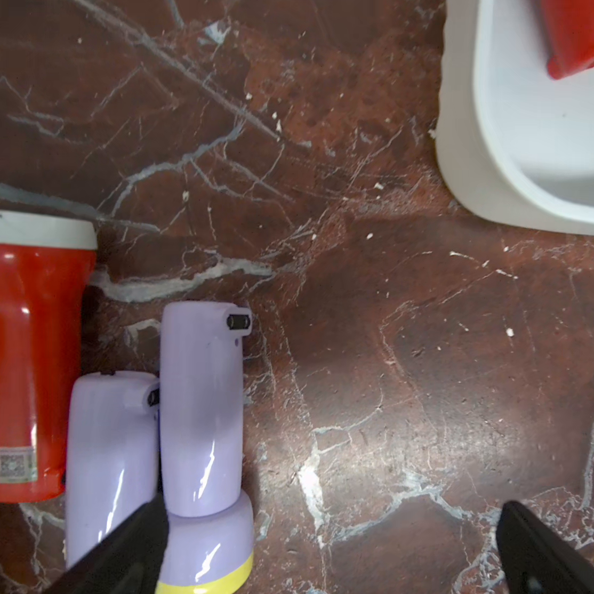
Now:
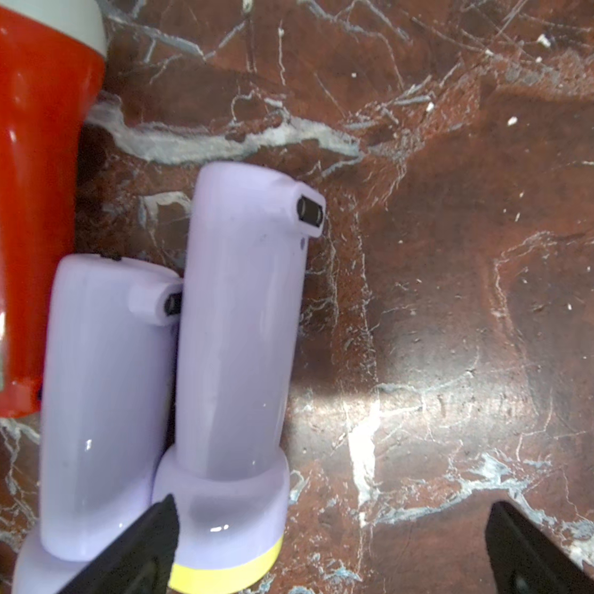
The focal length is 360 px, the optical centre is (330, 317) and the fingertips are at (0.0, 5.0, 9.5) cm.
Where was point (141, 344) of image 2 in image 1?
[134, 429]
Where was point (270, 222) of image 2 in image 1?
[211, 334]
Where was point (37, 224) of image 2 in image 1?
[57, 362]
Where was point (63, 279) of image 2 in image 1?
[76, 395]
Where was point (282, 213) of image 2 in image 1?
[218, 327]
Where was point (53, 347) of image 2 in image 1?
[72, 442]
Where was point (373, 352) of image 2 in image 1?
[306, 406]
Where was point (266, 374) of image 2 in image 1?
[224, 435]
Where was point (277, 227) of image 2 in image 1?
[216, 336]
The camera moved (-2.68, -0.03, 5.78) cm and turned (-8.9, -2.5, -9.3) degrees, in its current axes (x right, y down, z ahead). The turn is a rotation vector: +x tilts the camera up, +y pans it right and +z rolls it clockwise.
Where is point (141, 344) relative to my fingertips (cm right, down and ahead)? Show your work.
Same point in image 1: (134, 429)
Lens distortion: small
With the camera's turn undone = (134, 429) rotated by (8.9, 2.5, 9.3) degrees = (149, 339)
Parallax in x = 149 - 141 = 8 px, too small to triangulate
Estimated depth ≈ 10.6 cm
Right of the camera = (x - centre x) × depth / focal length = (141 - 330) × 10.6 / 360 = -5.6 cm
Down from the camera = (y - centre y) × depth / focal length = (344 - 317) × 10.6 / 360 = 0.8 cm
From the fingertips = (right, down, depth) - fingertips = (-5.6, 0.8, 10.6) - (0.0, 5.0, 9.5) = (-5.6, -4.2, 1.1) cm
Between the fingers? no
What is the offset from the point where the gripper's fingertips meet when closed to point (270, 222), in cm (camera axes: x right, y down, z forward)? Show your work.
Same point in image 1: (211, 334)
Lens distortion: small
With the camera's turn undone = (211, 334) rotated by (8.9, 2.5, 9.3) degrees = (231, 260)
Parallax in x = 231 - 270 = -39 px
Pixels from centre = 231 - 330 = -99 px
Depth = (focal length × move right - pixels from centre × move ahead) / parallax = (360 × (-2.68) - (-99) × 5.78) / (-39) = (-964.8 - (-572.22)) / (-39) = -392.58 / (-39) = 10.1 cm
Right of the camera ≈ -1.7 cm
Down from the camera ≈ -2.5 cm
From the fingertips = (right, down, depth) - fingertips = (-1.7, -2.5, 10.1) - (0.0, 5.0, 9.5) = (-1.7, -7.5, 0.6) cm
Between the fingers? no
